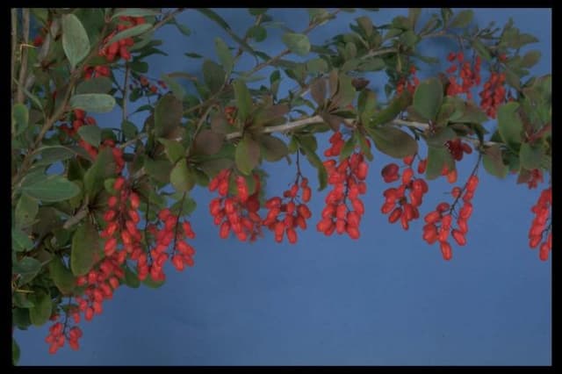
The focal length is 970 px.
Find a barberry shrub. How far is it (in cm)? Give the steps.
Pixel: (234, 140)
Endpoints: (15, 179), (551, 100)
Span in pixels = sqrt((551 - 15)^2 + (179 - 100)^2) = 542 px
Physical span ≈ 28.6 cm
Depth = focal length * physical span / span in pixels = 970 * 28.6 / 542 = 51.2 cm
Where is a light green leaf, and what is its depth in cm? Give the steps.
Pixel: (74, 39)
Endpoints: (70, 14), (77, 63)
Span in pixels = sqrt((77 - 70)^2 + (63 - 14)^2) = 49 px
Physical span ≈ 2.4 cm
Depth = focal length * physical span / span in pixels = 970 * 2.4 / 49 = 47.5 cm
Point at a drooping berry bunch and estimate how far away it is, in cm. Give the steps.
Pixel: (343, 190)
Endpoints: (341, 133), (342, 233)
Span in pixels = sqrt((342 - 341)^2 + (233 - 133)^2) = 100 px
Physical span ≈ 5.2 cm
Depth = focal length * physical span / span in pixels = 970 * 5.2 / 100 = 50.4 cm
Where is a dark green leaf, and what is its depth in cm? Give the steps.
Pixel: (52, 189)
Endpoints: (21, 190), (79, 189)
Span in pixels = sqrt((79 - 21)^2 + (190 - 189)^2) = 58 px
Physical span ≈ 2.8 cm
Depth = focal length * physical span / span in pixels = 970 * 2.8 / 58 = 46.8 cm
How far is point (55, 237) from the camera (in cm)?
51.7
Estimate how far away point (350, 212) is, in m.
0.501
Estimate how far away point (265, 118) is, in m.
0.452
